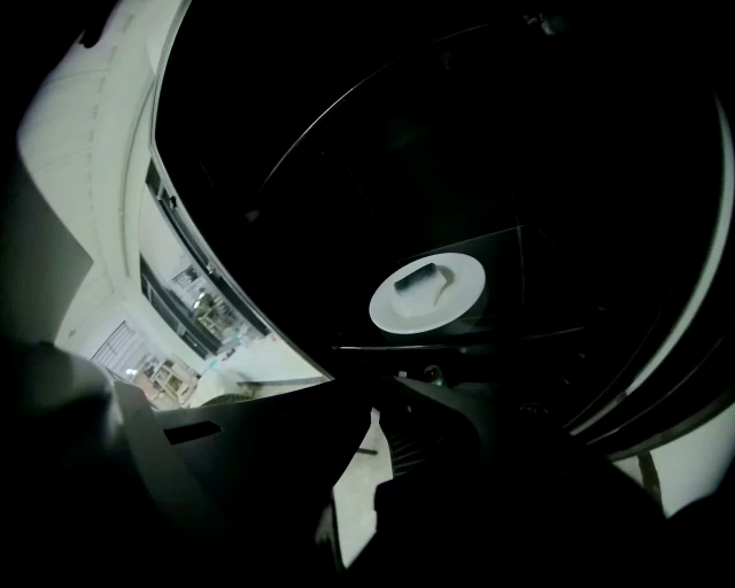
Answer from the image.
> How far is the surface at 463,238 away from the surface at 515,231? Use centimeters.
roughly 9.9 cm
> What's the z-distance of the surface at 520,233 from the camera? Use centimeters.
roughly 25.2 cm
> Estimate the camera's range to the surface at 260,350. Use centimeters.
roughly 106.7 cm
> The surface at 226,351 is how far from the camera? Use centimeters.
roughly 149.2 cm
